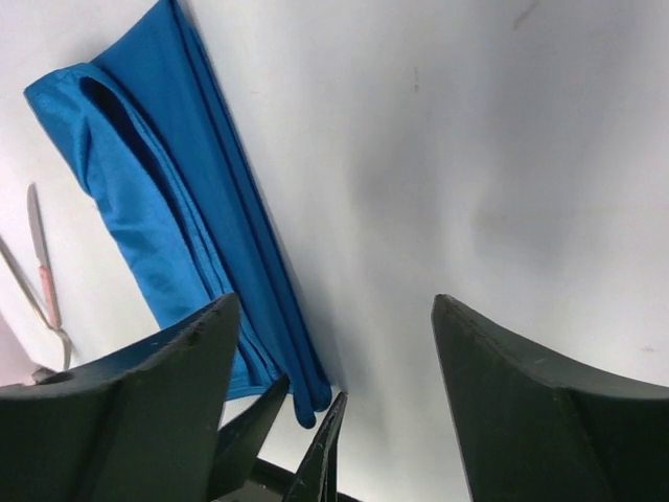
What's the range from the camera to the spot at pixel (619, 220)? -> 15.6cm
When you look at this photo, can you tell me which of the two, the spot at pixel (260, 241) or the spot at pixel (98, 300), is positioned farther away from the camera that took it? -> the spot at pixel (98, 300)
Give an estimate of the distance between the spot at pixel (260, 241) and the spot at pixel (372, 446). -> 17.7cm
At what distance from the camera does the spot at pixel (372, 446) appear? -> 29.8cm
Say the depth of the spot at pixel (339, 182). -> 21.7cm
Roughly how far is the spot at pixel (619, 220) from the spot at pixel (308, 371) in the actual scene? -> 19.1cm
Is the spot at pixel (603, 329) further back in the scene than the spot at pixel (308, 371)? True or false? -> false
